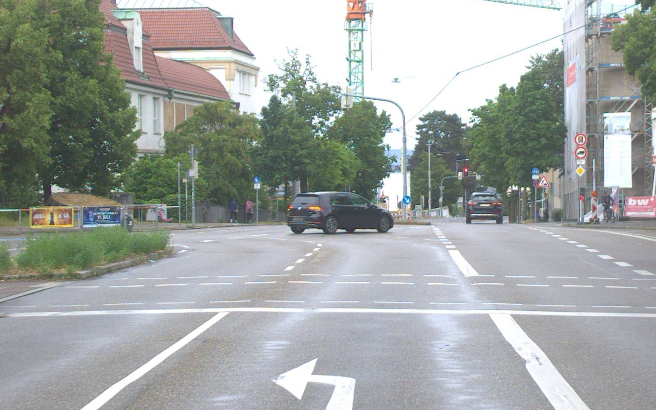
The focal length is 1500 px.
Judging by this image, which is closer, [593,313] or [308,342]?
[308,342]

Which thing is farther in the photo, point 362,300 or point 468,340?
point 362,300

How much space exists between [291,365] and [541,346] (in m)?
2.75

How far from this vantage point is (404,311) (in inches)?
712

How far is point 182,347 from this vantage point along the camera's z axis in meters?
14.2

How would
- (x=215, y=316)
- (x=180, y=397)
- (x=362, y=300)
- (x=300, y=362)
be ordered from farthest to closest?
1. (x=362, y=300)
2. (x=215, y=316)
3. (x=300, y=362)
4. (x=180, y=397)

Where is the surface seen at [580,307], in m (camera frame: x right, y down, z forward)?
(3.24, 1.31, 19.22)

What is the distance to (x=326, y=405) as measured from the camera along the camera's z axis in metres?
10.4

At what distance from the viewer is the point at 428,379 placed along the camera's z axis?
11945 mm

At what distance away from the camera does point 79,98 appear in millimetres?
74166

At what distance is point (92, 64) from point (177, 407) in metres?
66.8

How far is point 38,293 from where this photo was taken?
22.0m

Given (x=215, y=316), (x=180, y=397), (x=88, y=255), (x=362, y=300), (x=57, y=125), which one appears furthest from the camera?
(x=57, y=125)

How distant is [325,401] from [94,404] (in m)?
1.60

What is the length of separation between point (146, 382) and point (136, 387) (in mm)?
308

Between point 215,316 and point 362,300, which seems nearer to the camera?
point 215,316

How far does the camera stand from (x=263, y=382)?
39.1 feet

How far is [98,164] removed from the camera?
79638 mm

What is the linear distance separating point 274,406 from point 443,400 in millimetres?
1315

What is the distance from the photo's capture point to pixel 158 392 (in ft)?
35.7

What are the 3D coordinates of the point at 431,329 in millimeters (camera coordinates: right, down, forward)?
(1108, 1325, 16088)

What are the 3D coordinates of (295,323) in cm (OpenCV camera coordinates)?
(-37, 132, 1688)

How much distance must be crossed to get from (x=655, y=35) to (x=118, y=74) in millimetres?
27484
